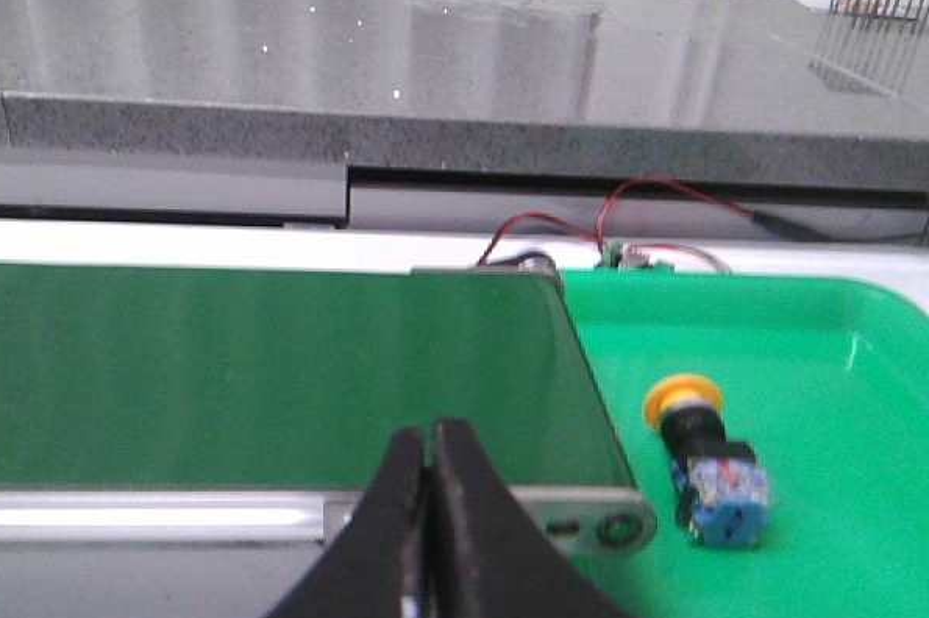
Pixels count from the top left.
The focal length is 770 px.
If the green conveyor belt near (x=244, y=376) and the button near (x=706, y=461) swapped places, which one would move leftward in the picture, the button near (x=706, y=461) or the green conveyor belt near (x=244, y=376)?
A: the button B: the green conveyor belt
A

Suppose someone nudged the green conveyor belt near (x=244, y=376) farther from the gripper. In the camera's view, would it shift right or left?
A: right B: left
B

As the wrist camera sees it, which direction, left or right, takes the gripper away from contact with the button near (x=706, y=461)?
A: right B: left
B

